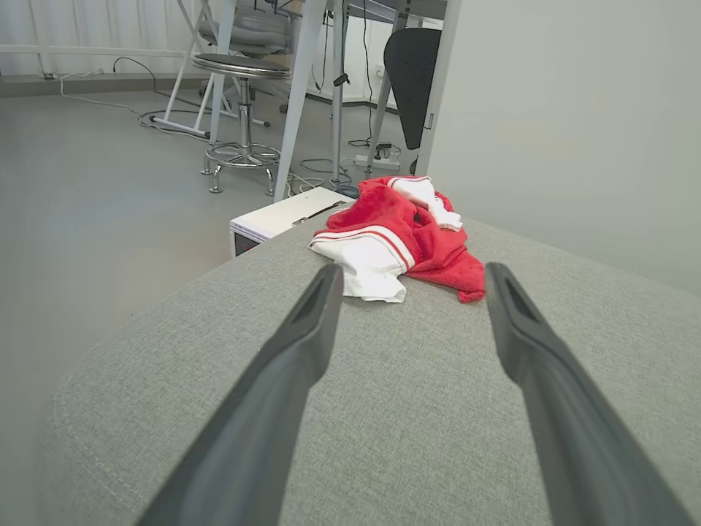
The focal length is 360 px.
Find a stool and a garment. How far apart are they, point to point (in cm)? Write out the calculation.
Stool: at (242, 154), depth: about 137.6 cm
Garment: at (395, 236), depth: about 36.0 cm
Offset in the image plane: about 69.8 cm
Depth offset = 137.6 - 36.0 = 101.6 cm
Total distance = sqrt(offset in the image plane^2 + depth offset^2) = sqrt(69.8^2 + 101.6^2) = 123.3 cm
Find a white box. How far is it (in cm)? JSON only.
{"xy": [272, 220], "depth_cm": 86.3}
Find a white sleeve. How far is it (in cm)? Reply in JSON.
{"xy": [415, 187], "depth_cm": 47.5}
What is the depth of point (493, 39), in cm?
66.8
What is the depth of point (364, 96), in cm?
304.2
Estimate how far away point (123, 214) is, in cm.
112.1
